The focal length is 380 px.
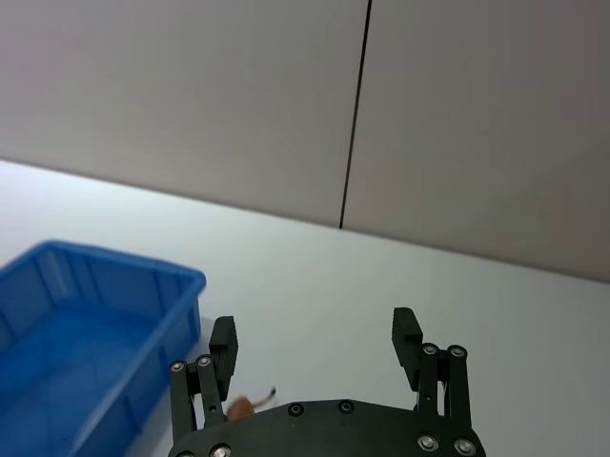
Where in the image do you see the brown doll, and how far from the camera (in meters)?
(242, 407), 0.260 meters

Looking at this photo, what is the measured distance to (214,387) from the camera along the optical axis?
0.14m

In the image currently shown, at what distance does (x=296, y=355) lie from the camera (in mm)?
360

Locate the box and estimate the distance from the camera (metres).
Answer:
[123,263], 0.352 metres

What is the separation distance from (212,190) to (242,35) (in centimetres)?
23.3

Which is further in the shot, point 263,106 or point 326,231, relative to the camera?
point 326,231

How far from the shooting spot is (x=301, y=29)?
0.44 metres

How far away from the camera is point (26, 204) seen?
1.831 feet

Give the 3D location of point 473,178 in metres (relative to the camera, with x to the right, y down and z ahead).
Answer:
(0.213, -0.064, 0.470)

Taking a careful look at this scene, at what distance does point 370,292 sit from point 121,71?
0.46 m

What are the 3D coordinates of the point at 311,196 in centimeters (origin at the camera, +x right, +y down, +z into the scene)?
(1.1, -4.7, 55.0)

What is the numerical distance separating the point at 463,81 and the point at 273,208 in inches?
12.13

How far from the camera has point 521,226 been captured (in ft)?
1.58

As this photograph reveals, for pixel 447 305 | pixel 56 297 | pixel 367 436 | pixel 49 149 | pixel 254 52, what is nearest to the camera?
pixel 367 436

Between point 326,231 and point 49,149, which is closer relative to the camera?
point 326,231

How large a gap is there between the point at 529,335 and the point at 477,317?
0.174ft

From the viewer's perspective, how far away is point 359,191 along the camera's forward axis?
0.53 meters

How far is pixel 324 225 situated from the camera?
56.7cm

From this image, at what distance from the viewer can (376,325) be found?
39.9 centimetres
